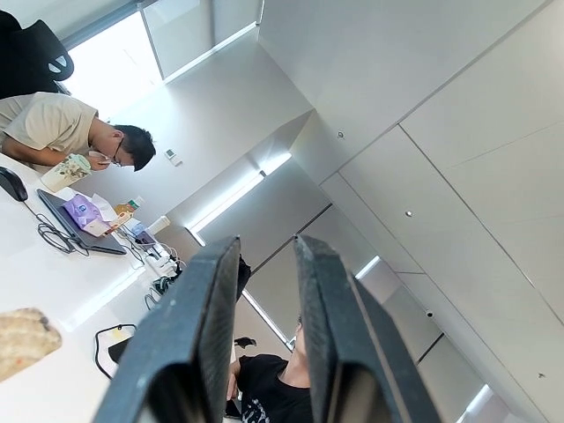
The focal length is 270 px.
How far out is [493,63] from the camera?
1395mm

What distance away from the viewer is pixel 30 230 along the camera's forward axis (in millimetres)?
624

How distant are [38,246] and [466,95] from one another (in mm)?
2092

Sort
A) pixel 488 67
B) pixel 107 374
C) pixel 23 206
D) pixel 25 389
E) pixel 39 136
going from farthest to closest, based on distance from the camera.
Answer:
pixel 488 67 > pixel 39 136 > pixel 23 206 > pixel 107 374 > pixel 25 389

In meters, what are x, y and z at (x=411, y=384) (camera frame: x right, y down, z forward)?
(0.026, 0.030, 0.050)

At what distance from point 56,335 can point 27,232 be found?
0.700 m

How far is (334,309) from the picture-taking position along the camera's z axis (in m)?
0.062

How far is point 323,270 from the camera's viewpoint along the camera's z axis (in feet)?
0.234

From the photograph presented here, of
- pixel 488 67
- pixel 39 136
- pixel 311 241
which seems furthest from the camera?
pixel 488 67

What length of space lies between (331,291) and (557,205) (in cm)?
222.6

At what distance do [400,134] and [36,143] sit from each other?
216.0cm

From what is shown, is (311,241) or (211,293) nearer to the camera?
(211,293)

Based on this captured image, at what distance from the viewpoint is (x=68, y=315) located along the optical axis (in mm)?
522

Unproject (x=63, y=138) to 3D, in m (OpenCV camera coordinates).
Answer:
(-0.822, -0.341, 1.032)

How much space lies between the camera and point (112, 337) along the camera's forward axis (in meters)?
0.602

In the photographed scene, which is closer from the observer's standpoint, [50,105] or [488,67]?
[50,105]

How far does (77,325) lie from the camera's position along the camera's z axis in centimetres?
52.9

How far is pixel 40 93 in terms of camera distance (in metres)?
0.995

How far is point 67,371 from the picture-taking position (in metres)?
0.420

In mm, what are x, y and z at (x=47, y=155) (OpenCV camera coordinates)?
(-860, -269, 1004)

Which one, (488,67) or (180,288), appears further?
(488,67)

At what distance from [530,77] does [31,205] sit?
7.015 feet

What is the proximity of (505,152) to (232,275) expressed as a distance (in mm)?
2106
